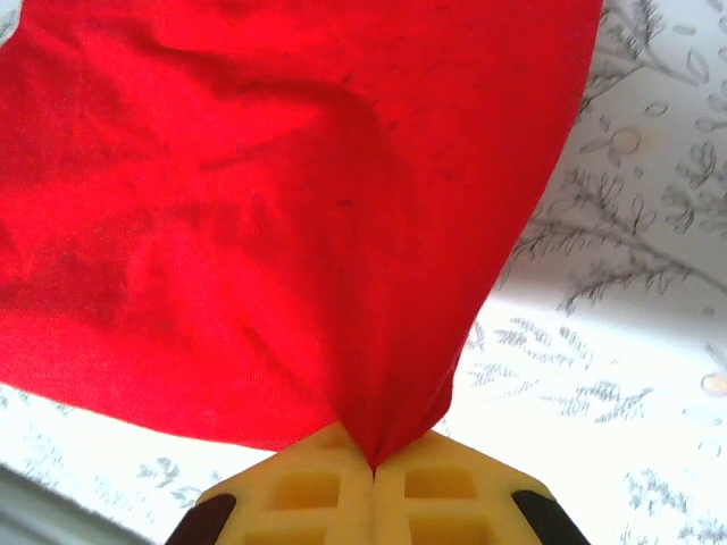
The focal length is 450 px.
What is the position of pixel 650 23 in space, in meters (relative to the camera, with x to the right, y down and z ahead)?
(0.097, -0.085, 0.150)

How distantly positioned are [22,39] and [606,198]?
27.5 centimetres

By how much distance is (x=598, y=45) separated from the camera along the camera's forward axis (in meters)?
0.155

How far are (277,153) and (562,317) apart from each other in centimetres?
12.5

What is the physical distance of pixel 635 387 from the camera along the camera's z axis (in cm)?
15.7

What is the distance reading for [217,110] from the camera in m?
0.182

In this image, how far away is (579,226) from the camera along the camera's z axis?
0.160 metres

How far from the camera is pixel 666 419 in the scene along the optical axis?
15.5 centimetres

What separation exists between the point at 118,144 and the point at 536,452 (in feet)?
0.728

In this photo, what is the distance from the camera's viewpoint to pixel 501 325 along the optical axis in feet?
0.560

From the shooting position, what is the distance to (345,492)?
0.064m

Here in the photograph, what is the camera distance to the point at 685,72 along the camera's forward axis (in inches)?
5.80

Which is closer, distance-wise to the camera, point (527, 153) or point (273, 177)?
point (527, 153)

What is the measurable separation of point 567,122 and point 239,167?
0.400 ft

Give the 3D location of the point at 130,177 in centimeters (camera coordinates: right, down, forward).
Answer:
(-10.7, -4.3, 19.8)

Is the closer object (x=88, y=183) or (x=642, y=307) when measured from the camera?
(x=642, y=307)

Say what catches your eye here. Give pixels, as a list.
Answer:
- red cloth [284, 227]

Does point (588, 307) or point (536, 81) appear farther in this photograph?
point (588, 307)
